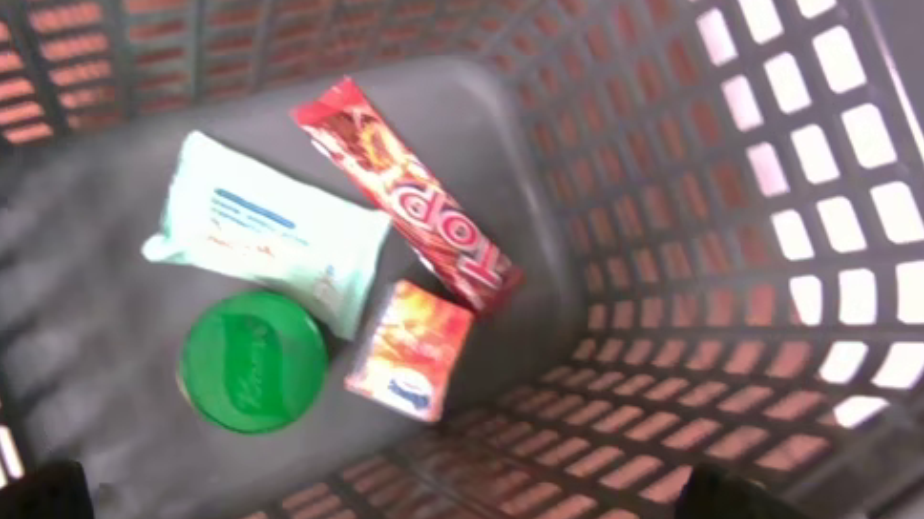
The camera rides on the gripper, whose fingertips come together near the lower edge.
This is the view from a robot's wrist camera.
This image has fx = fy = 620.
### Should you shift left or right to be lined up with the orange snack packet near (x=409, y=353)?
right

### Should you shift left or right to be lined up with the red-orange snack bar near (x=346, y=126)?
left

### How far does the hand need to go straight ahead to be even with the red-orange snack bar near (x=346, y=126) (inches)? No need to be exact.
13 in

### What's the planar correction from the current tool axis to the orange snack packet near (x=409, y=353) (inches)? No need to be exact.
right: 1 in, down: 5 in

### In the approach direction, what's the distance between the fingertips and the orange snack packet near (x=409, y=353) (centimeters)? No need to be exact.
24 cm

